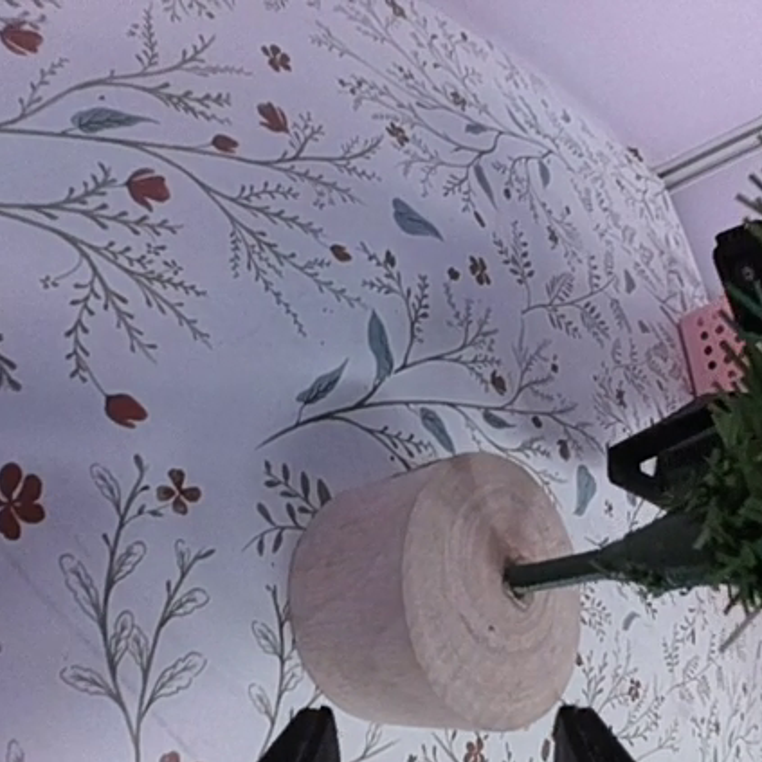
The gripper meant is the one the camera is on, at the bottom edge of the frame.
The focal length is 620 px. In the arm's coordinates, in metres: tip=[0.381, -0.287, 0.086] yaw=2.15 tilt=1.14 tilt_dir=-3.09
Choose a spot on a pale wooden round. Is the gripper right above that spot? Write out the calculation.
Pale wooden round: pixel (411, 635)
Going straight down, the gripper lands at: (221, 712)
Gap right in the image ≈ 0.025 m
Gap up in the image ≈ 0.022 m
Image right, in the arm's axes = (cos(yaw), sin(yaw)) = (cos(2.15), sin(2.15)) = (-0.547, 0.837)
Image up, in the arm's axes = (-sin(yaw), cos(yaw)) = (-0.837, -0.547)
Move = gap right × image right + gap up × image up = 0.025 × (-0.547, 0.837) + 0.022 × (-0.837, -0.547) = (-0.032, 0.009) m
New position = tip + move = (0.381, -0.287) + (-0.032, 0.009) = (0.349, -0.278) m
Distance to move = √((-0.032)² + 0.009²) = 0.033 m
Lined up (within 0.02 m)? 0.033 ≥ 0.02, so no
